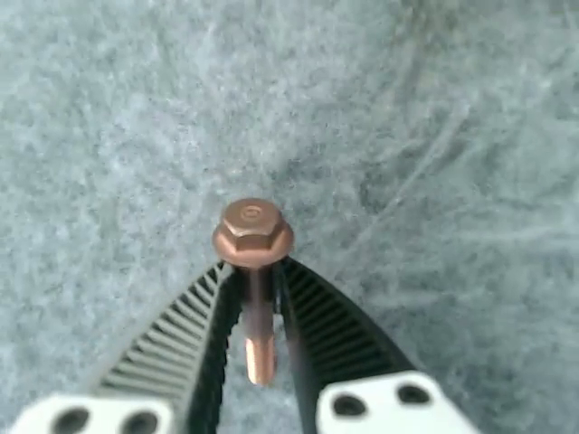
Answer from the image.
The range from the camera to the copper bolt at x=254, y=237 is 11.1 cm.
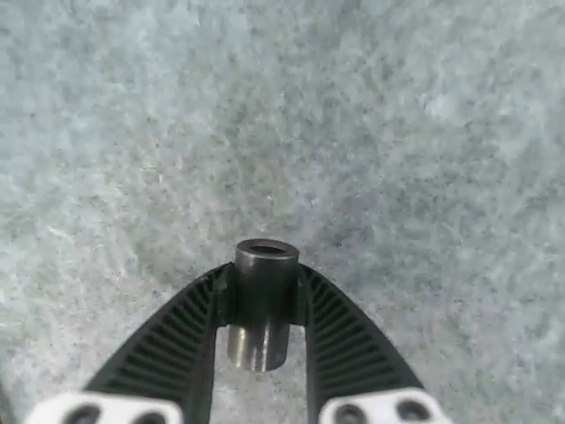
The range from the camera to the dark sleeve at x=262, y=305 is 11.5 cm.
